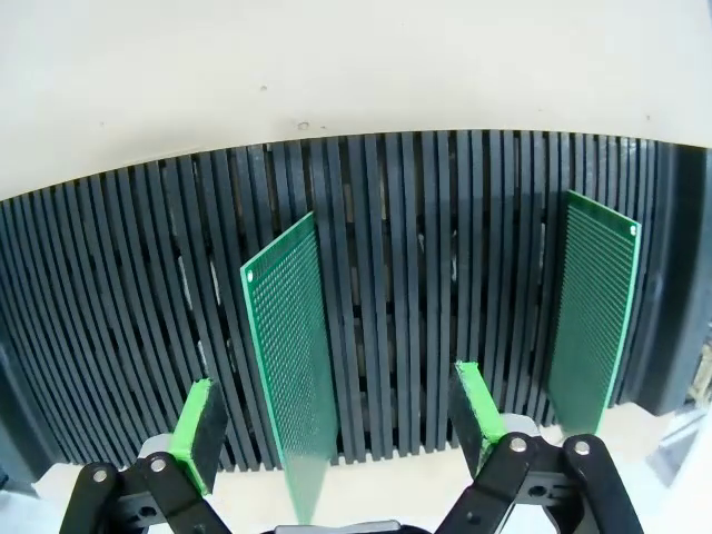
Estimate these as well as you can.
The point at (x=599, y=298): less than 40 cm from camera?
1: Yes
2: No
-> 1: Yes
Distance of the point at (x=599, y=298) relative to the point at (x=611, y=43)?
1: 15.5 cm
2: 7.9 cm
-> 1: 15.5 cm
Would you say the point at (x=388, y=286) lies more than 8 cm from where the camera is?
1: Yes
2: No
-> 1: Yes
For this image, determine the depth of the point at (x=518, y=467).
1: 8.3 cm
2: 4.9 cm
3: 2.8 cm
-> 1: 8.3 cm
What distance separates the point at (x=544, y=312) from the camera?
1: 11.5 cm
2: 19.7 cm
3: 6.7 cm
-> 2: 19.7 cm
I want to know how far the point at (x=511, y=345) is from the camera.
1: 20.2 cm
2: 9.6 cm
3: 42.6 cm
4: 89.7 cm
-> 1: 20.2 cm
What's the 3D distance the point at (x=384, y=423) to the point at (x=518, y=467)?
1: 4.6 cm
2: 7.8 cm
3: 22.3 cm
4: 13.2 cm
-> 4: 13.2 cm
